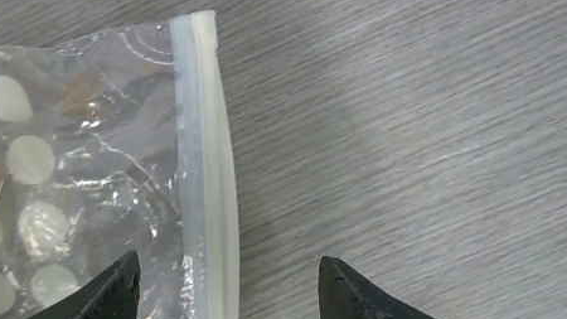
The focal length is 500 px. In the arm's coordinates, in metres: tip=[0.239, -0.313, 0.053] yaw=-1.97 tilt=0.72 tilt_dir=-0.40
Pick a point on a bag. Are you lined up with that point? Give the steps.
Bag: at (86, 144)
Where the gripper would land, going straight down: (235, 245)
Error right in the picture ≈ -0.054 m
Error up in the picture ≈ 0.036 m
Picture right, in the arm's axes = (cos(yaw), sin(yaw)) = (cos(-1.97), sin(-1.97)) = (-0.389, -0.921)
Picture up, in the arm's axes = (-sin(yaw), cos(yaw)) = (0.921, -0.389)
Move = error right × picture right + error up × picture up = -0.054 × (-0.389, -0.921) + 0.036 × (0.921, -0.389) = (0.054, 0.036) m
Goal = tip + move = (0.239, -0.313) + (0.054, 0.036) = (0.293, -0.277) m
Distance to move = √(0.054² + 0.036²) = 0.065 m
Lined up (within 0.02 m)? 0.065 ≥ 0.02, so no
